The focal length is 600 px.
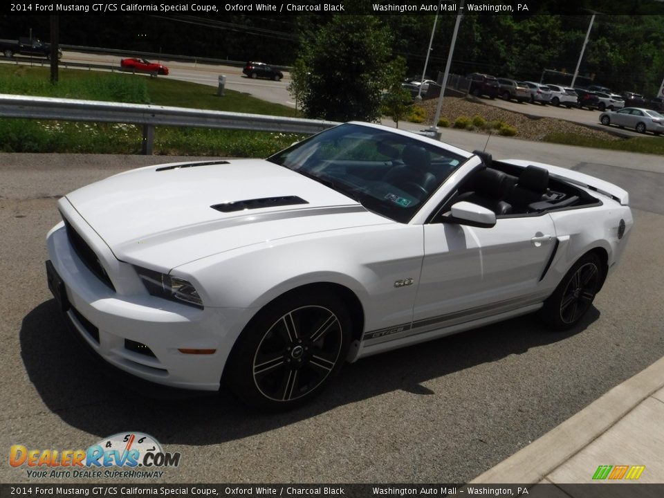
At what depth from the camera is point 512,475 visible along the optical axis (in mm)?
3104

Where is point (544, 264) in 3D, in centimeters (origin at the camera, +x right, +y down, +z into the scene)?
(162, 12, 455)

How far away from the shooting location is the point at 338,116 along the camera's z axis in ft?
55.6

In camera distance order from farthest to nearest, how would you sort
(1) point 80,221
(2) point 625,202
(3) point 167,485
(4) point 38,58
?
1. (4) point 38,58
2. (2) point 625,202
3. (1) point 80,221
4. (3) point 167,485

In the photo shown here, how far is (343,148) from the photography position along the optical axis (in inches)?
182

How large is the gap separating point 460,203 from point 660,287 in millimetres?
4420

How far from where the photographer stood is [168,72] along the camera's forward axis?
46.8 meters

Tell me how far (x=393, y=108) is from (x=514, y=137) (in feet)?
44.8

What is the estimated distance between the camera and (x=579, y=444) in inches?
137

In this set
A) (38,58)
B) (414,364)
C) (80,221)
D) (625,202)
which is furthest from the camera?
(38,58)

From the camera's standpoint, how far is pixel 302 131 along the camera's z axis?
434 inches

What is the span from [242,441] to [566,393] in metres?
2.37

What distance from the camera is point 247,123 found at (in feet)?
33.3

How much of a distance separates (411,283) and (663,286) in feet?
15.7

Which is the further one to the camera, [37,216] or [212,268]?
[37,216]

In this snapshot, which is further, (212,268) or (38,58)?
(38,58)

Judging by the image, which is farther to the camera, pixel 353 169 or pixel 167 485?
pixel 353 169

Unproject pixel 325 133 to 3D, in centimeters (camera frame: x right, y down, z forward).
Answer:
(-6, -97, 500)

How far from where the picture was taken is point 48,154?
8.30m

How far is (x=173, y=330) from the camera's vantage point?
113 inches

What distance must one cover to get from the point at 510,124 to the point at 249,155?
28099 millimetres

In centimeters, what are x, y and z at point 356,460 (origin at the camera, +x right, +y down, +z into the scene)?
(13, 111, 312)

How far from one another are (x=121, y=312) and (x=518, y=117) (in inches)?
1444
